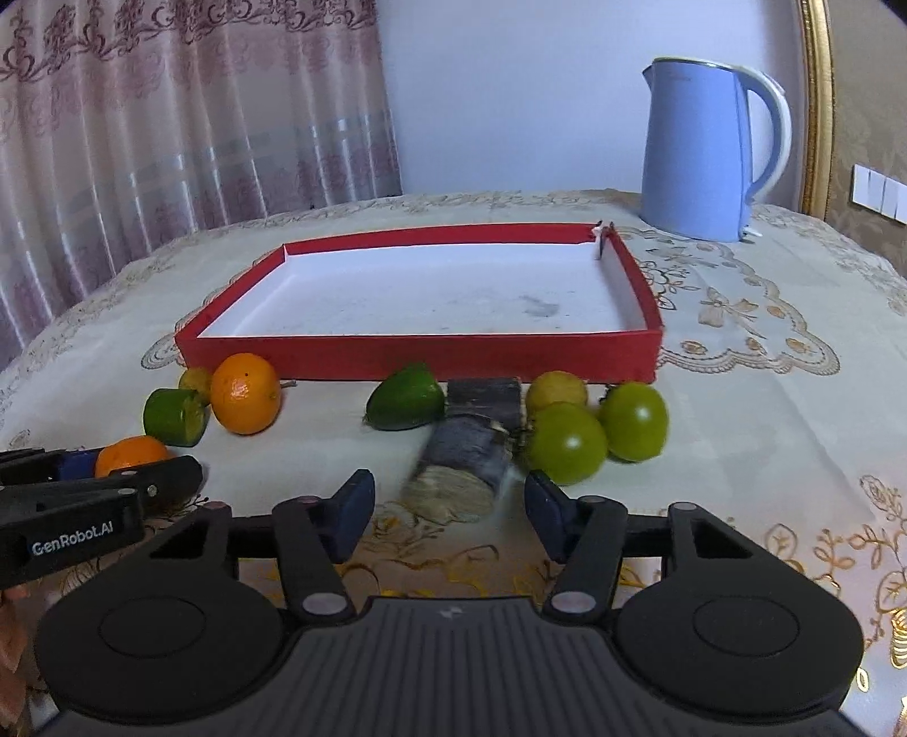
**To nest the green avocado-like fruit at (406, 397) onto the yellow fruit at (556, 392), which horizontal direction must the green avocado-like fruit at (406, 397) move as the camera sees it: left or right?**
right

**If I drag the green avocado-like fruit at (406, 397) straight away from the yellow fruit at (556, 392), which way does it move in the image, left or right?**
left

